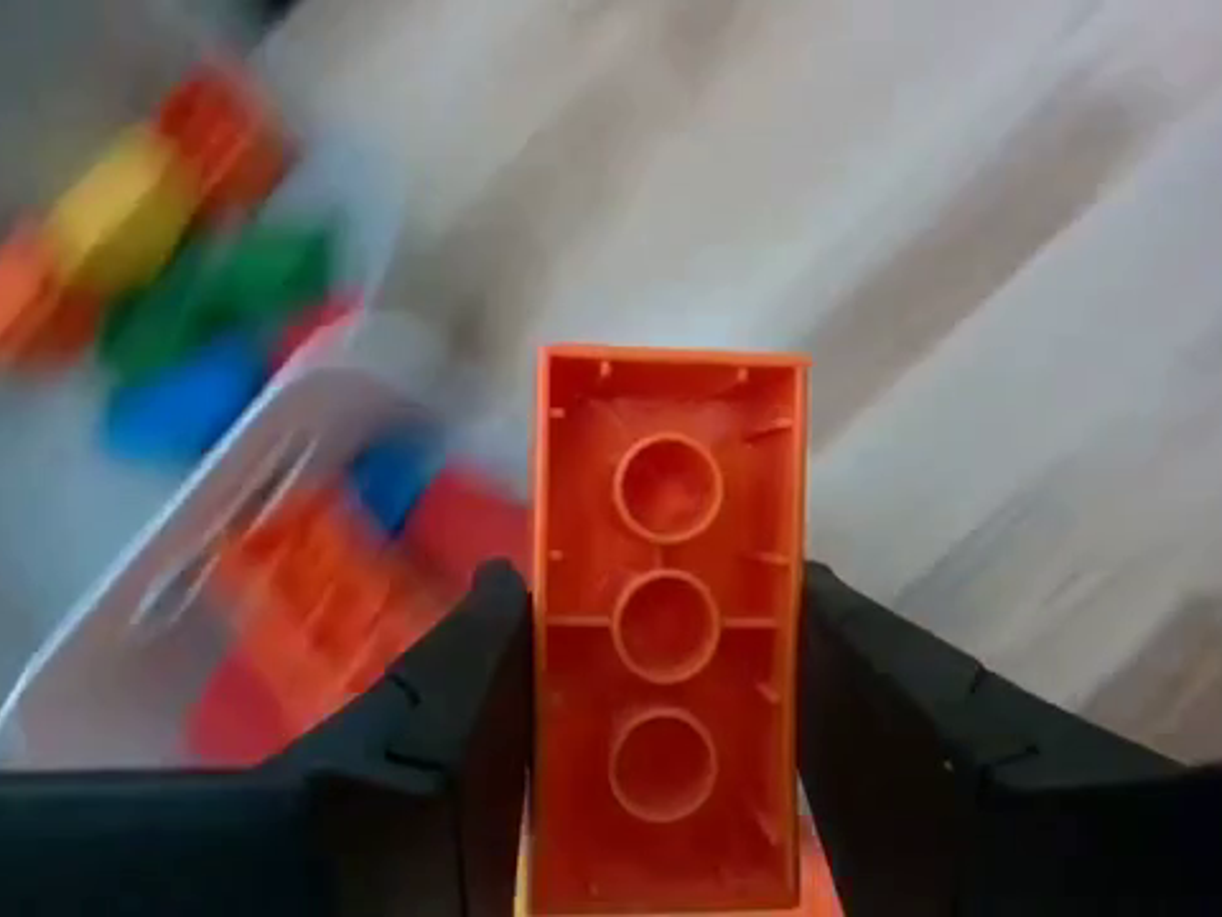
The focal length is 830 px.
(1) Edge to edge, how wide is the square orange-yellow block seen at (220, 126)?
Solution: The span of the square orange-yellow block seen at (220, 126) from edge to edge is 3.2cm.
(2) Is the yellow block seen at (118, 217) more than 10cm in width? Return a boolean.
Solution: False
